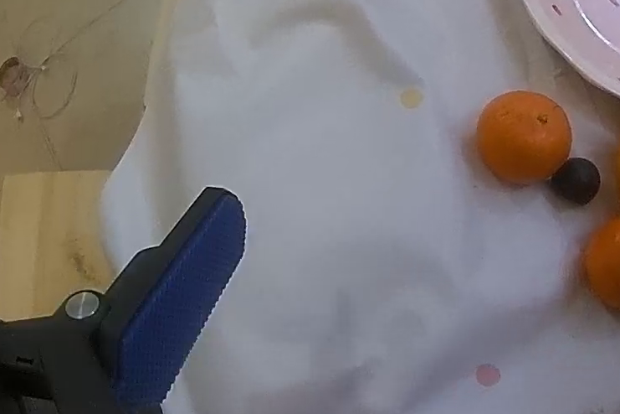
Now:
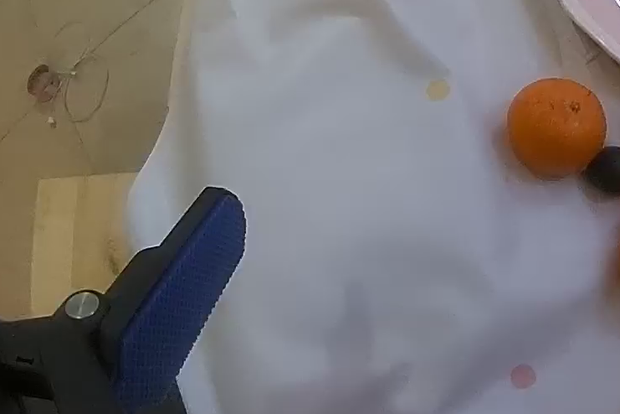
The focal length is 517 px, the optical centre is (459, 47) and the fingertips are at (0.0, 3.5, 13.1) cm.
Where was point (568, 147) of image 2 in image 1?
[535, 157]
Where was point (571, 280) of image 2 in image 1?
[535, 284]
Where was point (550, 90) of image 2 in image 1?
[518, 102]
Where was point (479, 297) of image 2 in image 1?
[447, 299]
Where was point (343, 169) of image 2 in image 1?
[318, 173]
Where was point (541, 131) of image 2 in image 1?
[509, 140]
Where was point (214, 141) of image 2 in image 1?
[192, 142]
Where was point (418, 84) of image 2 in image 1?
[392, 92]
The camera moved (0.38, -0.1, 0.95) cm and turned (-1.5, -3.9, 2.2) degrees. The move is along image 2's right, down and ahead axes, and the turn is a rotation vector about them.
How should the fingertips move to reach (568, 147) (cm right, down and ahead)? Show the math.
In image 1: (535, 157)
Lens distortion: small
Without the rotation = (535, 157) rotated by (1.5, 3.9, -2.2) degrees = (575, 141)
Disparity in x = 575 - 568 = 7 px, too small to triangulate
Depth by eye ~ 20.8 cm
Right of the camera = (x - centre x) * depth / focal length = (568 - 459) * 20.8 / 517 = 4.4 cm
Down from the camera = (y - centre y) * depth / focal length = (147 - 47) * 20.8 / 517 = 4.0 cm
From the fingertips = (right, down, depth) - fingertips = (4.4, 4.0, 20.8) - (0.0, 3.5, 13.1) = (4.4, 0.5, 7.7) cm
Between the fingers? no
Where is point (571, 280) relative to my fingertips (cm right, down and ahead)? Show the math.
In image 1: (535, 284)
Lens distortion: large, but it mostly cancels out here
Without the rotation = (535, 284) rotated by (1.5, 3.9, -2.2) degrees = (579, 267)
Disparity in y = 267 - 280 = -13 px
Pixels from centre = 267 - 47 = 220 px
Depth = (focal length * move down - pixels from centre * move ahead) / disparity = (517 * (-0.1) - 220 * 0.95) / (-13) = (-51.7 - 209) / (-13) = -260.7 / (-13) = 20.1 cm
Right of the camera ~ 4.7 cm
Down from the camera ~ 9.9 cm
From the fingertips = (right, down, depth) - fingertips = (4.7, 9.9, 20.1) - (0.0, 3.5, 13.1) = (4.7, 6.4, 7.0) cm
Between the fingers? no
